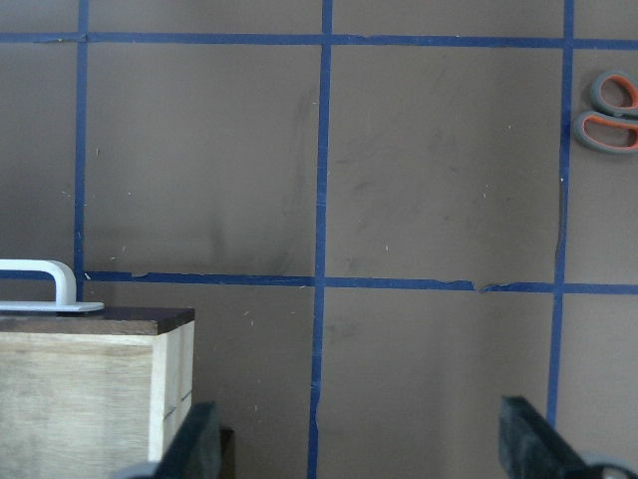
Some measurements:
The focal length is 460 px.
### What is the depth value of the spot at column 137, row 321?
It's 27.9 centimetres away.

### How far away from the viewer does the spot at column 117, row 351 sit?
Estimated at 34.3 centimetres.

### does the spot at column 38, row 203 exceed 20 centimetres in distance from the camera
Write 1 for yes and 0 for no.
1

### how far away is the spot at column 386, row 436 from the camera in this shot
Depth: 46.6 centimetres.

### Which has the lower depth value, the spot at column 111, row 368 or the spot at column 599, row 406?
That's the spot at column 111, row 368.

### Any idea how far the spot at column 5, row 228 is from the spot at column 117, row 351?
About 22.6 centimetres.

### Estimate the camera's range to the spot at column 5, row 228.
Approximately 46.3 centimetres.

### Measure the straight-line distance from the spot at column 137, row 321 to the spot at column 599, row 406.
About 44.6 centimetres, straight-line.

